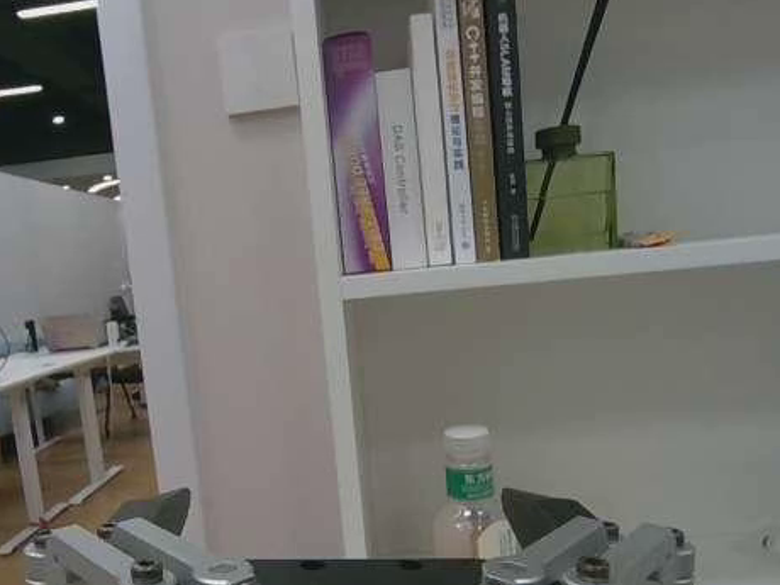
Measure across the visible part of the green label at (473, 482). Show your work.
Actual span ≈ 3.7 cm
Edge pixels: (448, 484), (492, 482)
Apparent span = sqrt((492 - 448)^2 + (484 - 482)^2) = 44 px
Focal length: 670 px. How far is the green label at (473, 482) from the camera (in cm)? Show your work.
Distance = focal length * actual span / apparent span = 670 * 3.7 / 44 = 56.3 cm
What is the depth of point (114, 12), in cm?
75.8
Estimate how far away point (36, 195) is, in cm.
580.7
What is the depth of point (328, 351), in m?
0.54
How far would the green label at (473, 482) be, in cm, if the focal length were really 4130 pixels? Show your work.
Distance = focal length * actual span / apparent span = 4130 * 3.7 / 44 = 347.3 cm
